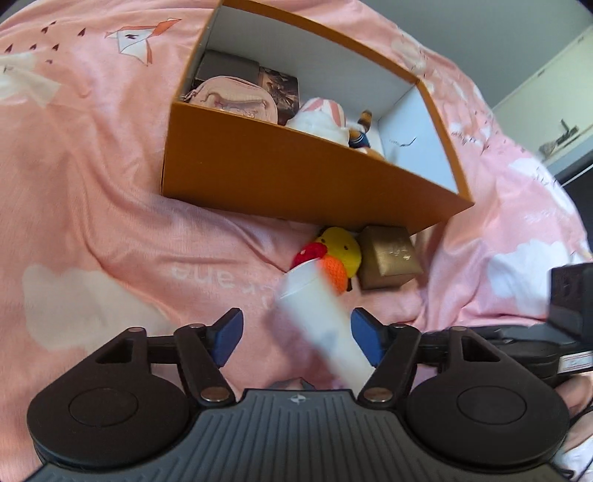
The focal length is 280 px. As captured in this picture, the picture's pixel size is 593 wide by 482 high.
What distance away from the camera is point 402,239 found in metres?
0.291

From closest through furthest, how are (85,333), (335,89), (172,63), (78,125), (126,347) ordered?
(126,347) → (85,333) → (78,125) → (172,63) → (335,89)

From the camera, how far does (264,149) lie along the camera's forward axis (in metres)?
0.173

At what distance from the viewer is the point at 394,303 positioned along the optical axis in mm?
293

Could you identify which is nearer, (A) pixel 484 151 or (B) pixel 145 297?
(B) pixel 145 297

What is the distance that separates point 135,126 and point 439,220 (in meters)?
0.339

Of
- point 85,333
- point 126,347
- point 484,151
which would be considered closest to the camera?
point 126,347

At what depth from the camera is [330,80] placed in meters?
0.334

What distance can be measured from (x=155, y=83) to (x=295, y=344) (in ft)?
1.001

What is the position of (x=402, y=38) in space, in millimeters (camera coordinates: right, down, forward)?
(272, -546, 527)

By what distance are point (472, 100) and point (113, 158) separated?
138.5cm

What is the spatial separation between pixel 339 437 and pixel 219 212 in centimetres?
21.8

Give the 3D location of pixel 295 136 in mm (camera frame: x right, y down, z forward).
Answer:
(-2, -70, 164)

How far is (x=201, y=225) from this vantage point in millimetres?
211

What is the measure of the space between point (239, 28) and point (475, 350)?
36.5 centimetres

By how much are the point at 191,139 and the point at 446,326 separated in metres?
0.330

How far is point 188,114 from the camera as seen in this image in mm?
137

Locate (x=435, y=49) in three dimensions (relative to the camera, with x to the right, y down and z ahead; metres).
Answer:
(1.092, -1.575, 1.560)

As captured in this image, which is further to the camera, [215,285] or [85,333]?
[215,285]

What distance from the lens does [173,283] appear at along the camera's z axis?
179mm

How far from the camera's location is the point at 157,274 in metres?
0.176

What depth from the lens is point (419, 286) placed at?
315 mm

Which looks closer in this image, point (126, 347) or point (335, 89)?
point (126, 347)
